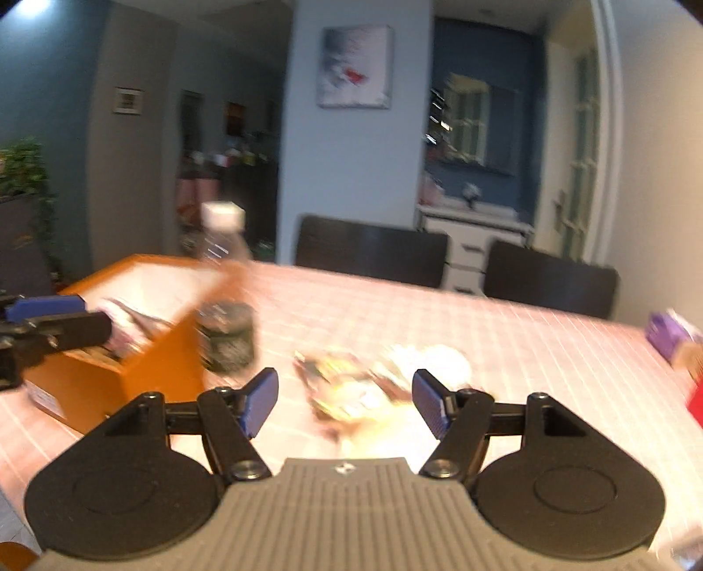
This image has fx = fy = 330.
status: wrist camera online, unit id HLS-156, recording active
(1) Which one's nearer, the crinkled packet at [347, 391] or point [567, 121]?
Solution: The crinkled packet at [347, 391]
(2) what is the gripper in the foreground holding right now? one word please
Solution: nothing
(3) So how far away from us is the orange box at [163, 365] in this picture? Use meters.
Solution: 0.26 m
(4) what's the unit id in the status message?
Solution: the unit id is HLS-156.
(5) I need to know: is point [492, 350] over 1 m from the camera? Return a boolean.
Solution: False
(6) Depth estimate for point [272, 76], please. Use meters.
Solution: 3.58 m
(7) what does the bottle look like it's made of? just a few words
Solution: clear plastic
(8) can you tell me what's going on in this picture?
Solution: a gripper with open jaws faces a pinkish table with an open box, a bottle and some packets on it, with dark chairs and a blue-grey room behind.
